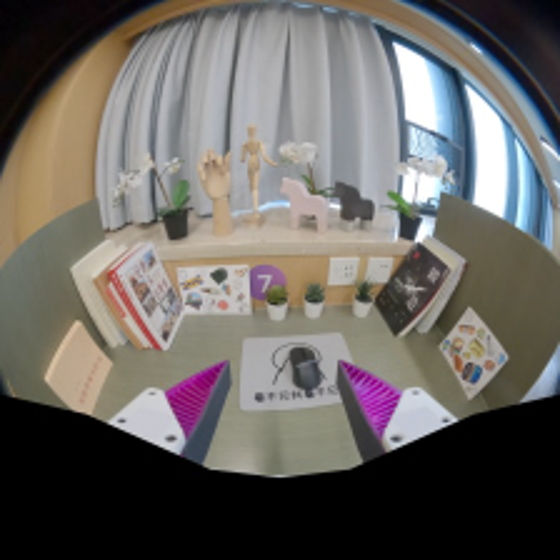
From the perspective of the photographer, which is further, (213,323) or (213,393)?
(213,323)

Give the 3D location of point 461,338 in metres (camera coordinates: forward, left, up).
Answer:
(0.402, -0.472, -0.155)

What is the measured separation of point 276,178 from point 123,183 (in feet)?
2.05

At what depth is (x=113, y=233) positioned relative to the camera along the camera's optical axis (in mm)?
706

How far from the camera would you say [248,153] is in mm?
581

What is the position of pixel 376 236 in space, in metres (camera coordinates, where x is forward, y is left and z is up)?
(0.606, -0.288, 0.129)

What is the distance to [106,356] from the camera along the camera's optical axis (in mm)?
402

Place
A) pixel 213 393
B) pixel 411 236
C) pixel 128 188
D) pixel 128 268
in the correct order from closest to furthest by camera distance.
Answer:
pixel 213 393 → pixel 128 268 → pixel 128 188 → pixel 411 236

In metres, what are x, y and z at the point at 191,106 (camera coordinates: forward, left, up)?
(0.601, 0.356, 0.690)

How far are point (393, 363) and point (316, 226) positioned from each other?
45.8 cm

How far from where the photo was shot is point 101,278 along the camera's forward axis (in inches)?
14.66

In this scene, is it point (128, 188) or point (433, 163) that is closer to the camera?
point (433, 163)

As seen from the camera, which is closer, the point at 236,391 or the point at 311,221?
the point at 236,391

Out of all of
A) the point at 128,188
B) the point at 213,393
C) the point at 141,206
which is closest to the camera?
the point at 213,393

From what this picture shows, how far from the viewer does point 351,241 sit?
0.56 m

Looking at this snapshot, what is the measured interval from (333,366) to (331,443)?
18.9cm

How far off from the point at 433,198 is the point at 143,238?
150.7 centimetres

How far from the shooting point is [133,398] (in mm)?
344

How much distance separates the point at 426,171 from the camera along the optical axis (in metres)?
0.43

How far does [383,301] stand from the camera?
615mm

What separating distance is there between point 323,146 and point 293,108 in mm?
215

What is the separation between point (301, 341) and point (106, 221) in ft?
3.11

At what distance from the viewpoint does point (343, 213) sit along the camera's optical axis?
0.61 metres
